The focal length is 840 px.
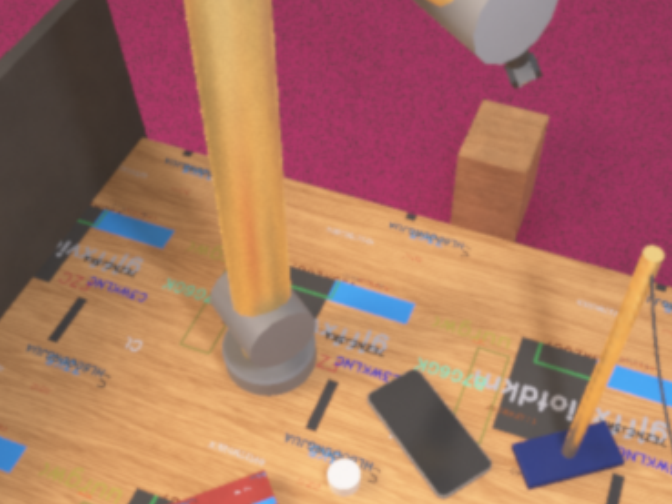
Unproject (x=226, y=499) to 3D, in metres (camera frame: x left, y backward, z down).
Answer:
(0.118, -0.900, 0.268)

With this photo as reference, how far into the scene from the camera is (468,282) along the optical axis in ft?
3.610

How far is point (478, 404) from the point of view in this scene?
0.984 meters

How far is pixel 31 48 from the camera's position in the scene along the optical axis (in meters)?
1.017

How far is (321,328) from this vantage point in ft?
3.487

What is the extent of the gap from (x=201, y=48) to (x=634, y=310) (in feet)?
1.350

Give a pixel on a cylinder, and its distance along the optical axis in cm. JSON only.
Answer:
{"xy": [345, 477], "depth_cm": 91.0}

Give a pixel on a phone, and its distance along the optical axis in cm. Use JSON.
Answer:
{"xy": [428, 433], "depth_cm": 95.3}

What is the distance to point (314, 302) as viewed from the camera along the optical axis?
1089 mm

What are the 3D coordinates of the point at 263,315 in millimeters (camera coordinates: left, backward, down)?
(78, -910, 70)

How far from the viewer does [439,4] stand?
669mm

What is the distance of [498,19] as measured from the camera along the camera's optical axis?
65.2cm

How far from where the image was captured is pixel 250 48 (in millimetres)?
661
